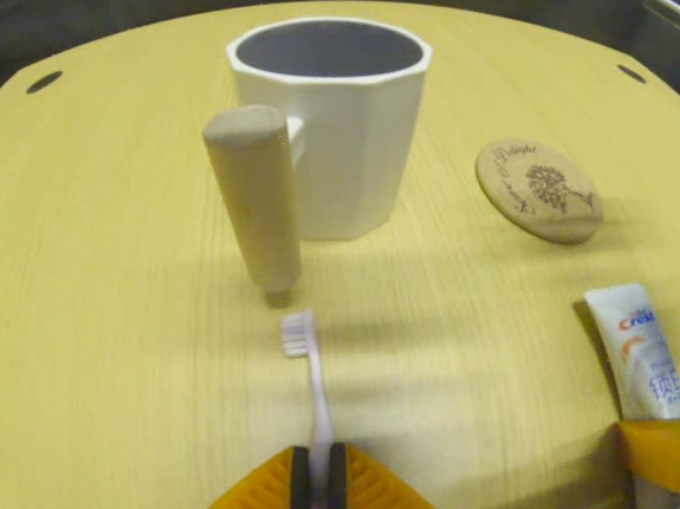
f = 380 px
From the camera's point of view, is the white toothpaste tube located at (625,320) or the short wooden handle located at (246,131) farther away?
the white toothpaste tube
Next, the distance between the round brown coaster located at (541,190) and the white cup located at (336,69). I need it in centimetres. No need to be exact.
15 cm
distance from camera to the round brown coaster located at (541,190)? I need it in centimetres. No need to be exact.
20 cm
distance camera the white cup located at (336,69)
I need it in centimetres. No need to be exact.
16 cm
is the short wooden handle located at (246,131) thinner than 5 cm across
yep
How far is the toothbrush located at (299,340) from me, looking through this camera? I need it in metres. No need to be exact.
0.17 m
